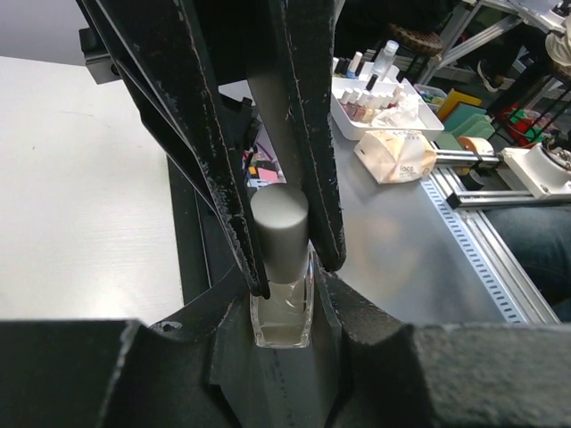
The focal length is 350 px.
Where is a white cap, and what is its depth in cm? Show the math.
Position in the image: (280, 205)
Edges: (260, 238), (308, 227)
Size in pixels = sqrt((308 - 260)^2 + (238 - 227)^2) = 49 px
Actual size: about 1.3 cm
Depth = focal length * actual size / size in pixels = 350 * 1.3 / 49 = 9.3 cm
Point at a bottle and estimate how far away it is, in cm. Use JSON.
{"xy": [282, 316], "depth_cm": 11.5}
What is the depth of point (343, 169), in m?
0.675
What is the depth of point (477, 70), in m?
2.653
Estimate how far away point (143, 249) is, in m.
0.453
